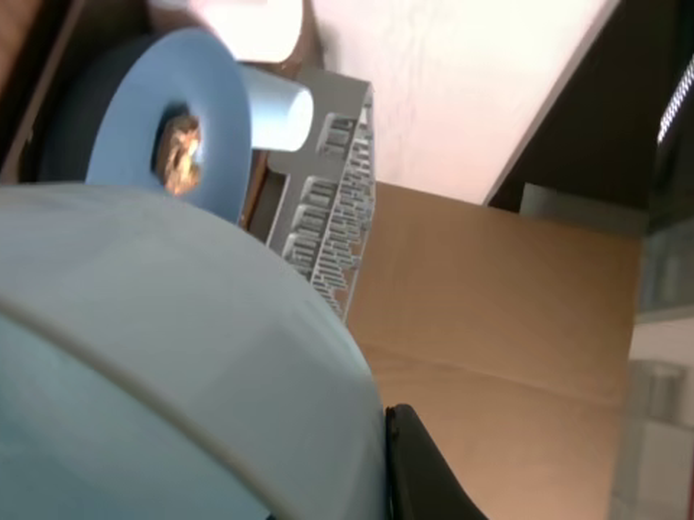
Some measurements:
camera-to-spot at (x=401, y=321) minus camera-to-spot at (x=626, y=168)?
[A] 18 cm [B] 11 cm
A
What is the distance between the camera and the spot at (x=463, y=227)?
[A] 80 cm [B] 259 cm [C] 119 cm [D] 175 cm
C
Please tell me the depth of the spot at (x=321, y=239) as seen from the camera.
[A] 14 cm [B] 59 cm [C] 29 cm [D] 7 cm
B
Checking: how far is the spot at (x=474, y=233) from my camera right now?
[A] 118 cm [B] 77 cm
A
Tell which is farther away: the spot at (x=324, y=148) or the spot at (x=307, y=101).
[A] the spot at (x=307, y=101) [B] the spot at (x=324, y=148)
B
